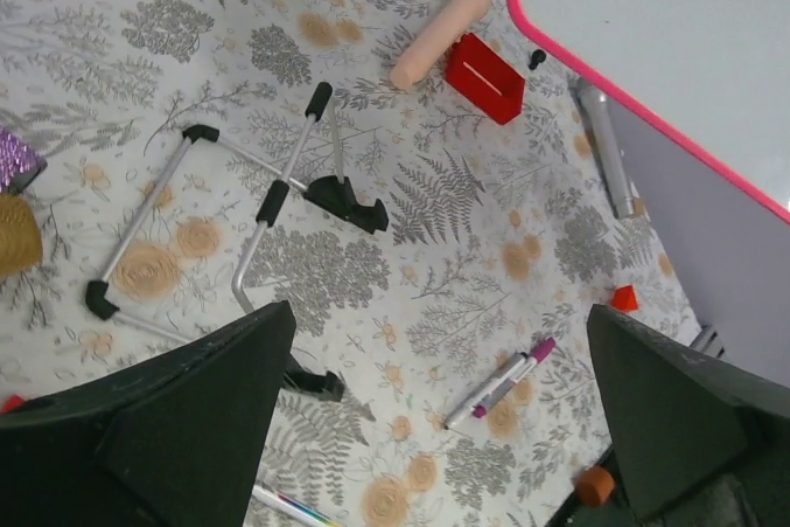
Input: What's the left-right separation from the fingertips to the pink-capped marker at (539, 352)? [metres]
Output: 0.103 metres to the right
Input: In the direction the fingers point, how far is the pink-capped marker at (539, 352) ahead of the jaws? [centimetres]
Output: about 18.1 centimetres
